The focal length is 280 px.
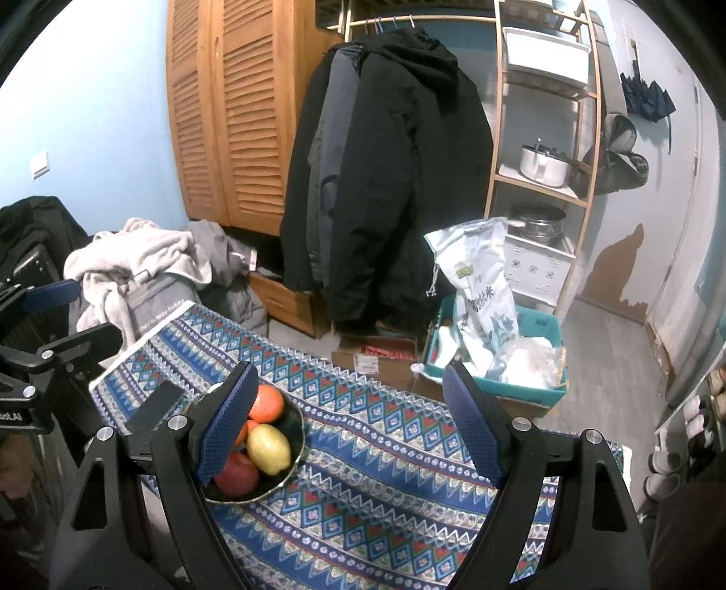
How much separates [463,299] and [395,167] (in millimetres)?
322

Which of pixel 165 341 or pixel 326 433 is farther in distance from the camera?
pixel 165 341

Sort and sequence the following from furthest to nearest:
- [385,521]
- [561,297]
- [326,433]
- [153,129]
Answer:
[153,129], [561,297], [326,433], [385,521]

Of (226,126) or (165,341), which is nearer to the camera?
(165,341)

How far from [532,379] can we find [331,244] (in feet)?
1.864

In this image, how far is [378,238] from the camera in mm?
616

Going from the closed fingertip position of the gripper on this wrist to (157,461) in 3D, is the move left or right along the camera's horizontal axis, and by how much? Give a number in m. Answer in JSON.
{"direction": "left", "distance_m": 0.053}

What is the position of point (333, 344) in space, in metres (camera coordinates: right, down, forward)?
(-0.069, 0.200, 1.101)

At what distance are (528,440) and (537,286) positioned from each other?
0.769 meters

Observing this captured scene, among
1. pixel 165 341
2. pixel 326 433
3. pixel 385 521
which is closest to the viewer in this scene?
pixel 385 521

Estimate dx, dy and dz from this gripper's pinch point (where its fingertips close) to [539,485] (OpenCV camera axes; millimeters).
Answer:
(45, 10, -85)

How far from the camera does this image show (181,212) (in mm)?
1155

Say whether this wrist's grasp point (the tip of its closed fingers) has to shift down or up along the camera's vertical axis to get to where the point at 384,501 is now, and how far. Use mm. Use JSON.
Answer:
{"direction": "down", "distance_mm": 274}

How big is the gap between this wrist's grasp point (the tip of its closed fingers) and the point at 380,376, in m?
0.750

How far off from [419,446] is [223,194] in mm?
1026

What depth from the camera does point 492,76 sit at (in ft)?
2.164

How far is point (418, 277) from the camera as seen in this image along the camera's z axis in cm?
67.5

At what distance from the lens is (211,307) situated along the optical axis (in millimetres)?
947

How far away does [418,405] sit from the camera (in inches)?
17.85

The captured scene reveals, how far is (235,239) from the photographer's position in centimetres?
111.4

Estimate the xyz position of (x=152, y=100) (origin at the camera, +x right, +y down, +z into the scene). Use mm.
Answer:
(-889, -866, 780)

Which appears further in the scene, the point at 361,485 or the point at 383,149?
the point at 383,149

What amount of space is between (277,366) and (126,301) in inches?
17.37

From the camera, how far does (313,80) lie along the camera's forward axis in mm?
568

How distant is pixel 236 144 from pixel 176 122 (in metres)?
0.457

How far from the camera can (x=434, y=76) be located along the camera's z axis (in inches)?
19.96

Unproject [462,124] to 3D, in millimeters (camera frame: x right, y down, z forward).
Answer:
(310, -473, 636)
